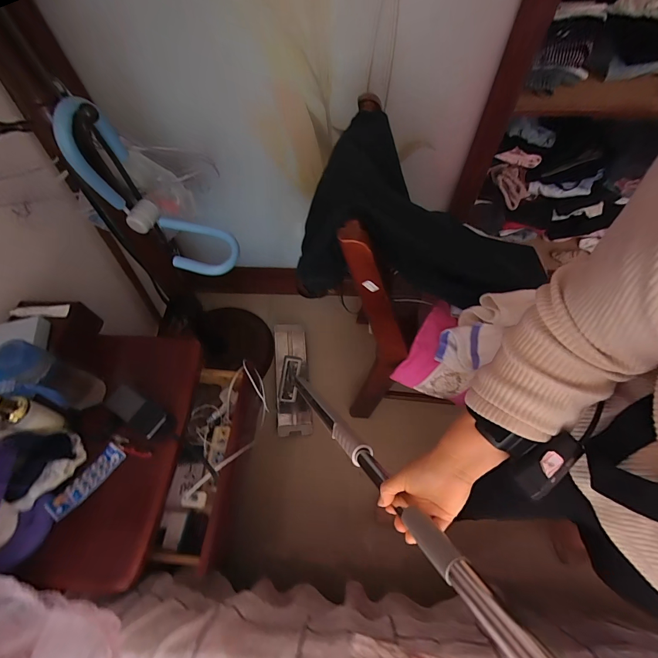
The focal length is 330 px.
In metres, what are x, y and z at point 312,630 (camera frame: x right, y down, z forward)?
(-0.026, 0.493, 0.542)

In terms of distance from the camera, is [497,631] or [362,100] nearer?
[497,631]

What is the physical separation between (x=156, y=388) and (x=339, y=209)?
58.8 cm

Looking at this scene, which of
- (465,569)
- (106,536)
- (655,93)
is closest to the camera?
(465,569)

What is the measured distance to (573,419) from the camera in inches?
12.76

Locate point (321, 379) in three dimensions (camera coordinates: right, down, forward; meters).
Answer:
(-0.034, 0.218, 1.422)

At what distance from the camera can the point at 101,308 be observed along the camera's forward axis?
106.7 cm

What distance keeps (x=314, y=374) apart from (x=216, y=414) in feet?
1.996

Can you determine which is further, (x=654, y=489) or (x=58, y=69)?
(x=58, y=69)

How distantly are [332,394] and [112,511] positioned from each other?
2.879 feet

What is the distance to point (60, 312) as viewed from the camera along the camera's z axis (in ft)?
2.341

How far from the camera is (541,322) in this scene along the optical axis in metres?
0.318

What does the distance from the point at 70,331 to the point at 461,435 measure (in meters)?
0.778

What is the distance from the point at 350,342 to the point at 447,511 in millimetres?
1031

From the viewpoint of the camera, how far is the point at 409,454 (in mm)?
1177

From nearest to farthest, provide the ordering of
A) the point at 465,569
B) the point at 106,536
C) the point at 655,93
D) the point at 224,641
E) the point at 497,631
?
the point at 497,631, the point at 465,569, the point at 224,641, the point at 106,536, the point at 655,93

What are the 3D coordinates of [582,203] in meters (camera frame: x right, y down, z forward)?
(1.020, -0.507, 1.334)

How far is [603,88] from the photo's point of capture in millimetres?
928

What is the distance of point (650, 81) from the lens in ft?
3.053

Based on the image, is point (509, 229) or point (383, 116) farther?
point (509, 229)

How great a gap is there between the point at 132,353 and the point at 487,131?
1.074m

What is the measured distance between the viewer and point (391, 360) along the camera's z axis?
77.0cm

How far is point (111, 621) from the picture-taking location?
1.567ft
